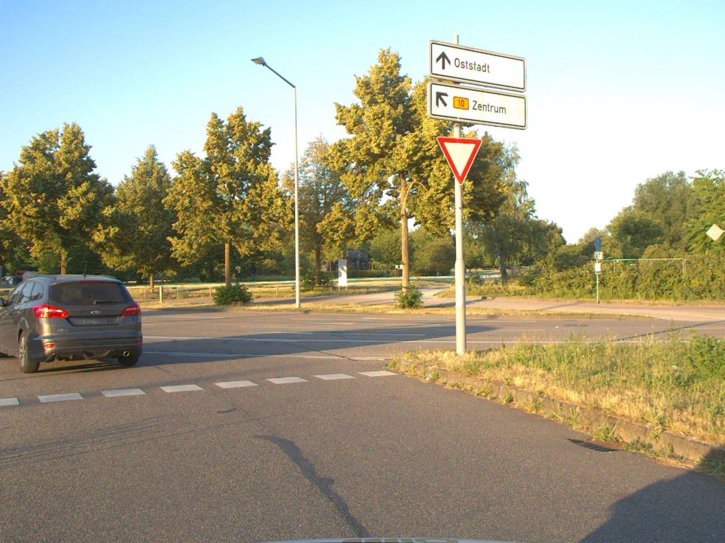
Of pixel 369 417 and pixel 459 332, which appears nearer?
pixel 369 417

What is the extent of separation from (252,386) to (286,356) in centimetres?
350

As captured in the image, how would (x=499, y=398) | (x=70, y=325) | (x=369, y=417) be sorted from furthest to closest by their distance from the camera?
(x=70, y=325), (x=499, y=398), (x=369, y=417)

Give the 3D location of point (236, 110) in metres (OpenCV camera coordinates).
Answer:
(-6.09, -7.45, 35.42)

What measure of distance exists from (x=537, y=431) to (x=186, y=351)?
9.31 metres

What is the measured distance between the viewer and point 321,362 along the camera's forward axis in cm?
1262

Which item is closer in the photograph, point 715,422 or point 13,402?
point 715,422

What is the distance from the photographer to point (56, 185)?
3933 cm

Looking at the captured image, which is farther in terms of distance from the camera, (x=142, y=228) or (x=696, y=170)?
(x=142, y=228)

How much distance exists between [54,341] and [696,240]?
3273cm

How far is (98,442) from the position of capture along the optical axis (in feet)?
22.1

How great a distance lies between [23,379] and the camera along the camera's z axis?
35.6 ft

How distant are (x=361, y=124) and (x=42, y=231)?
19.0 metres

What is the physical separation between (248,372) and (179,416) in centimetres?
351

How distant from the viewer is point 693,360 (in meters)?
8.87

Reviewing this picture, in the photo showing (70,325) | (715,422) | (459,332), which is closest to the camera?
(715,422)

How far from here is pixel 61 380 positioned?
10699 mm

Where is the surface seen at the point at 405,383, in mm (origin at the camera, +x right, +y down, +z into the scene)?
(595, 1480, 10088)

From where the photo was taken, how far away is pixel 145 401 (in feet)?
28.8

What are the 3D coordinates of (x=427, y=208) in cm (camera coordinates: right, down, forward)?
(260, -240, 2947)

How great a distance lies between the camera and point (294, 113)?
107 ft

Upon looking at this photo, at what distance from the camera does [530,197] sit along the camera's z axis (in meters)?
57.7

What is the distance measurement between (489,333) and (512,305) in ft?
41.6
